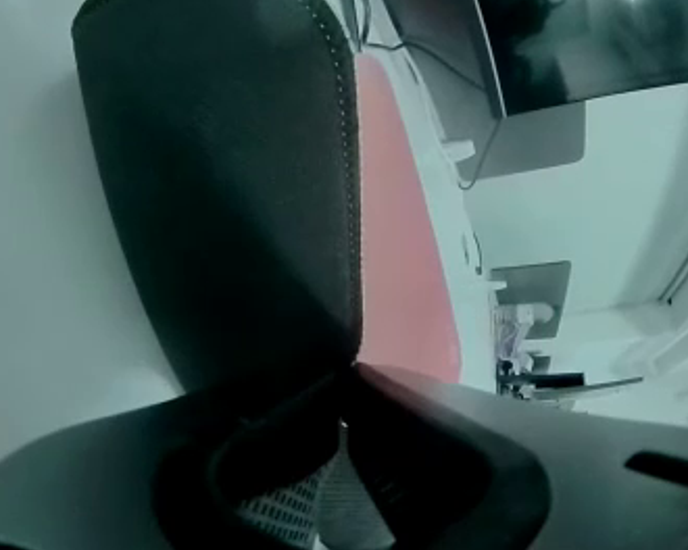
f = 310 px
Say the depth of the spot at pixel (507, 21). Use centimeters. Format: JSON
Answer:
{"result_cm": 22.1}
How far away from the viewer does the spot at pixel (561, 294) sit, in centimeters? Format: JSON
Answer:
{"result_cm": 96.2}
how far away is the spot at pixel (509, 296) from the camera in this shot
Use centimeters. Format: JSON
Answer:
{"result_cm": 104.0}
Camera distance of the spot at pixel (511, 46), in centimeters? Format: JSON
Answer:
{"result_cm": 24.4}
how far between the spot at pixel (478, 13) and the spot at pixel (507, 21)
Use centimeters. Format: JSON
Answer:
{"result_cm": 3.1}
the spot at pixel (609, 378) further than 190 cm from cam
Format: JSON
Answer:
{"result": true}
